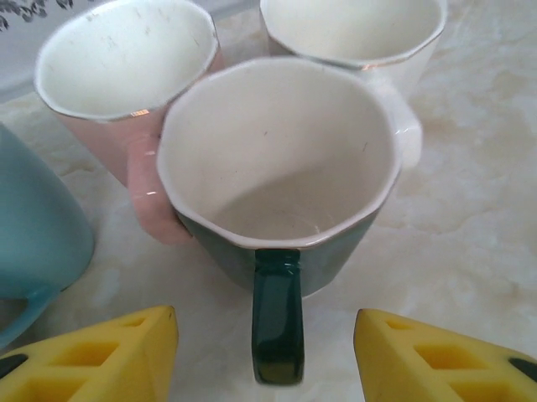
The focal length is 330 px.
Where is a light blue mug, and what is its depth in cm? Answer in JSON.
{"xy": [38, 227], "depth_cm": 15.9}
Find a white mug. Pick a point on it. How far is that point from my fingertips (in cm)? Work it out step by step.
Where the fingertips would meet: pixel (265, 324), depth: about 9.4 cm
White mug: pixel (357, 38), depth: about 18.5 cm
Ahead = object depth - fingertip depth = 18.5 - 9.4 = 9.1 cm
Right of the fingertips: about 5.2 cm
Down from the fingertips: about -12.8 cm
Total distance = sqrt(ahead^2 + right^2 + down^2) = sqrt(9.1^2 + 5.2^2 + (-12.8)^2) = 16.5 cm
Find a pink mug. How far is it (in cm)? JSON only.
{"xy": [118, 79], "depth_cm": 16.8}
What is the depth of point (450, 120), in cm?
25.5
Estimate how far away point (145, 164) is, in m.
0.125
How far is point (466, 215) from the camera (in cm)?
21.5
